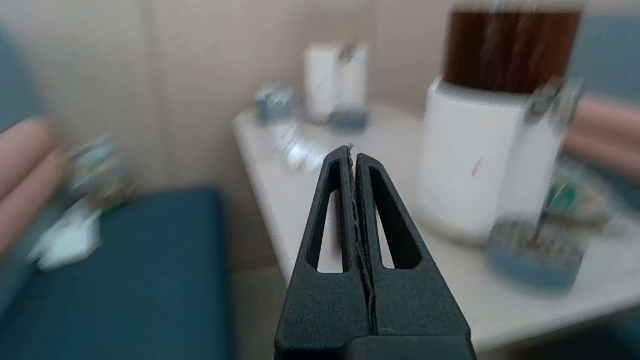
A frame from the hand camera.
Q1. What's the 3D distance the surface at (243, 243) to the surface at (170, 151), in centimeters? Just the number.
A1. 50.9

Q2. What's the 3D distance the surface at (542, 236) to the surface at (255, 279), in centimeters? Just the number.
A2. 123.7

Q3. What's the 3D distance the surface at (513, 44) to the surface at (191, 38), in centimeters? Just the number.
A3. 105.0

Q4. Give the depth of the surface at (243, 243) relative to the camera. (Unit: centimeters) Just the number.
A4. 163.0

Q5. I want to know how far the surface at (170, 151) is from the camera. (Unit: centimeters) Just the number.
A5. 137.4

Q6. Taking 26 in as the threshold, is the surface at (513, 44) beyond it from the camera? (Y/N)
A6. N

